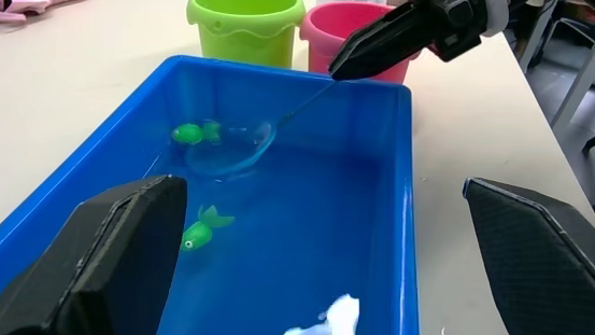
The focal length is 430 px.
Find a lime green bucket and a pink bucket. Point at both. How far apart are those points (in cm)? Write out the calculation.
Lime green bucket: pixel (246, 21), depth: about 39.5 cm
Pink bucket: pixel (340, 15), depth: about 45.4 cm
Difference in the image plane: about 9.5 cm
Depth difference = 45.4 - 39.5 = 5.9 cm
Total distance = sqrt(difference in the image plane^2 + depth difference^2) = sqrt(9.5^2 + 5.9^2) = 11.2 cm
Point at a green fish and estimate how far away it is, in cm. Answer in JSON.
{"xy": [199, 234], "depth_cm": 27.0}
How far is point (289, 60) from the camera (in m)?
0.45
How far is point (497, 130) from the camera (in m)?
0.44
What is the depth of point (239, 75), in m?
0.34
